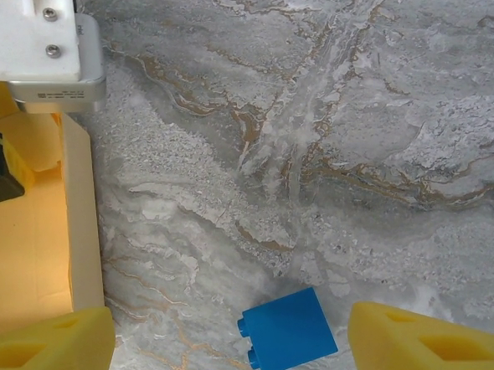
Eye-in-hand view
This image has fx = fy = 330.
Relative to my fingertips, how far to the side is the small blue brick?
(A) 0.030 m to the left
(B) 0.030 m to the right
(B) 0.030 m to the right
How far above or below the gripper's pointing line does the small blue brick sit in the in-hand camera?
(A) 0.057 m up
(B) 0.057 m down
(B) 0.057 m down
